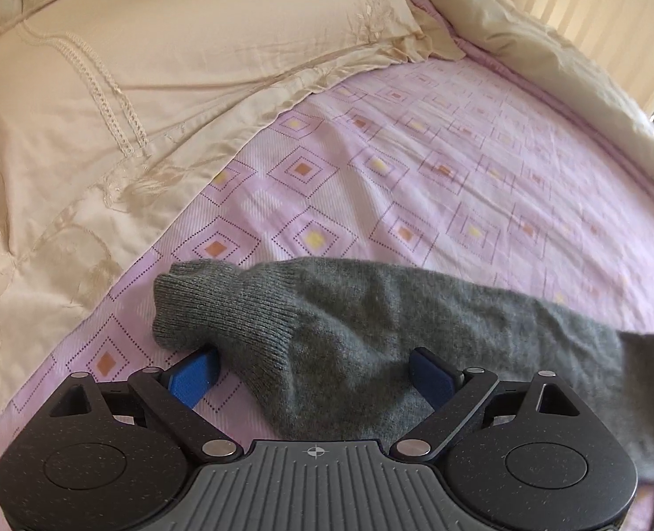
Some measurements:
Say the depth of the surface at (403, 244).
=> Around 18.6 cm
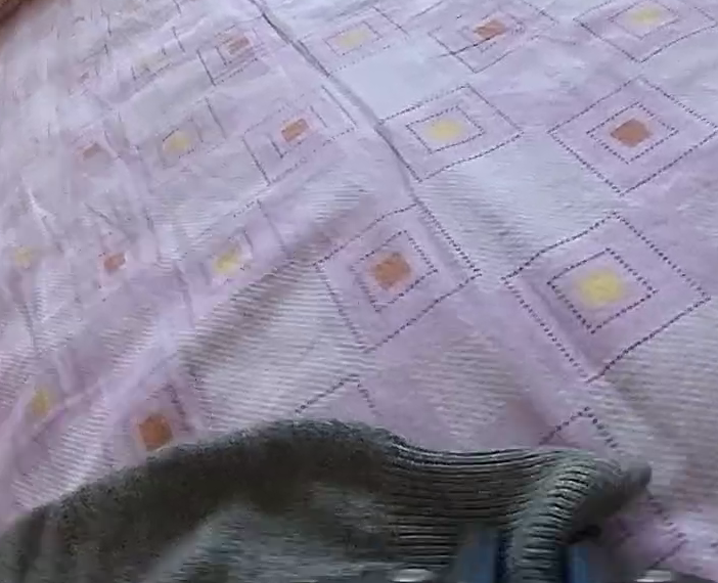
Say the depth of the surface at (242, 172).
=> Around 25.5 cm
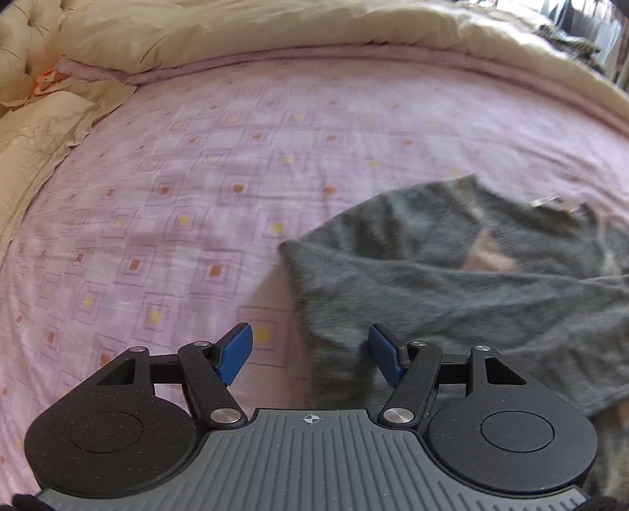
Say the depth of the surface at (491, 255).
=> Around 18.7 cm
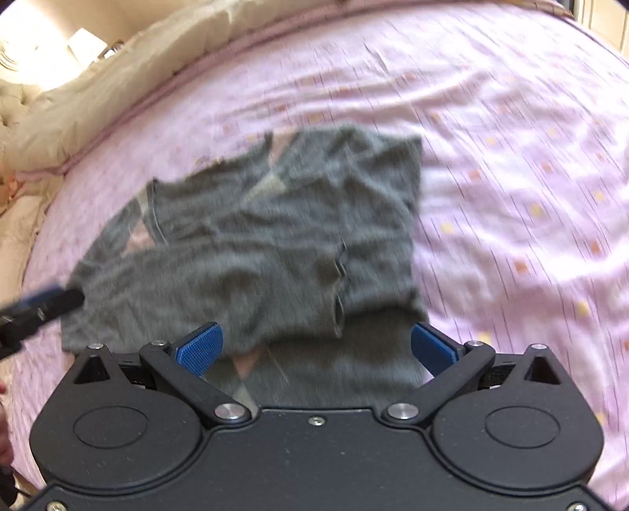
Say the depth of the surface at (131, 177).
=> Around 38.3 cm
